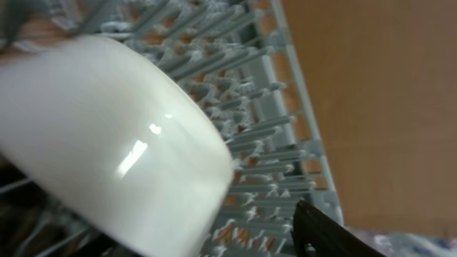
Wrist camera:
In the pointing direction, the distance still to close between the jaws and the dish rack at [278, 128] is 11.2 in.
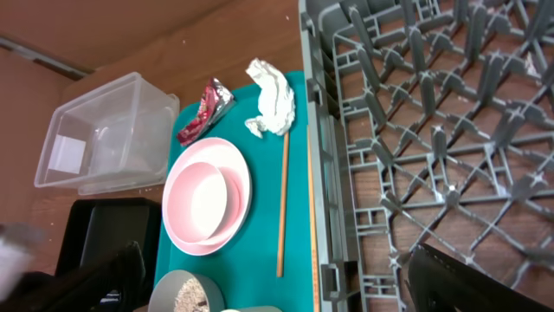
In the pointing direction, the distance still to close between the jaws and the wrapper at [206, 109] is 16.4 in.
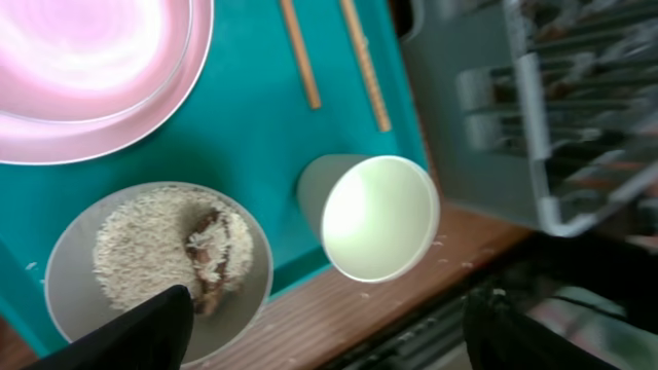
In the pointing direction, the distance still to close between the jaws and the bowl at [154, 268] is 4.1 in.
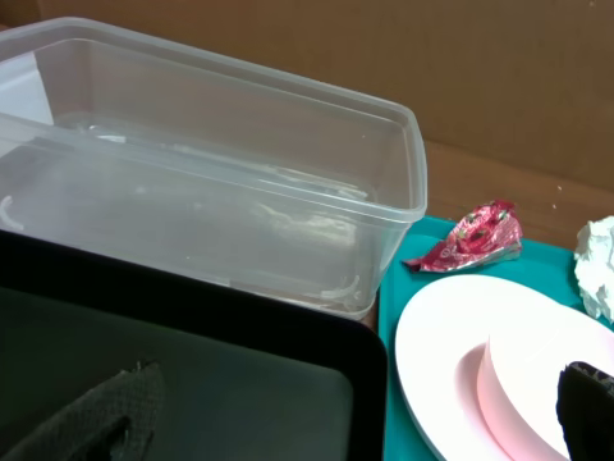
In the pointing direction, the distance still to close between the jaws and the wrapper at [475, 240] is 11.0 in.
